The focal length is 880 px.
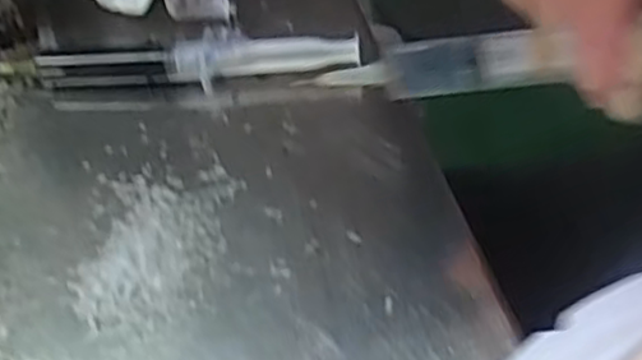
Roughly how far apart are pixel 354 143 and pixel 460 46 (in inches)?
5.18

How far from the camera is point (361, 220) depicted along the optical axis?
363 millimetres

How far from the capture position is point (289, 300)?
0.35m

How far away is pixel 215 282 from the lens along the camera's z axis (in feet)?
1.16

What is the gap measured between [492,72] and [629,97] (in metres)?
0.04

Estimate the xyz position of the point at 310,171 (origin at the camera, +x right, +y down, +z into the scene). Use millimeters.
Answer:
(-4, -4, 380)

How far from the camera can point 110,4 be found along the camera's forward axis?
16.16 inches

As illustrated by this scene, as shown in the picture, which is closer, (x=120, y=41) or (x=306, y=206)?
(x=306, y=206)

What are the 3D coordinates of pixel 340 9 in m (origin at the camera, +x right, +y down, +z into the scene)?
(0.009, -0.084, 0.434)

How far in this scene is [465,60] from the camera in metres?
0.26

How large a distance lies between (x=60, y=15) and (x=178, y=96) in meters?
0.07

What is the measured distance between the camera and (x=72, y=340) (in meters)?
0.34

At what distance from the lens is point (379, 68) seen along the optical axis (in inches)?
10.44

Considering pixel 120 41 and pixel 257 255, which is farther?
pixel 120 41

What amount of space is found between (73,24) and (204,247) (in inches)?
5.42

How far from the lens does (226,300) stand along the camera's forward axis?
1.140ft

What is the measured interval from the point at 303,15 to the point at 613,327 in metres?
0.27

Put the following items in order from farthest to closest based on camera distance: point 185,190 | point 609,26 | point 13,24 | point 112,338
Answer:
point 13,24
point 185,190
point 112,338
point 609,26

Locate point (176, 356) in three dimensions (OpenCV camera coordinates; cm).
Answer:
(-5.3, 6.5, 33.4)

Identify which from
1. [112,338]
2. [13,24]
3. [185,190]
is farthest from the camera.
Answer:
[13,24]

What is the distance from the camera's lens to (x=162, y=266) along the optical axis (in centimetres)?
35.7

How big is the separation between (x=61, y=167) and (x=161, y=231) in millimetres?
58
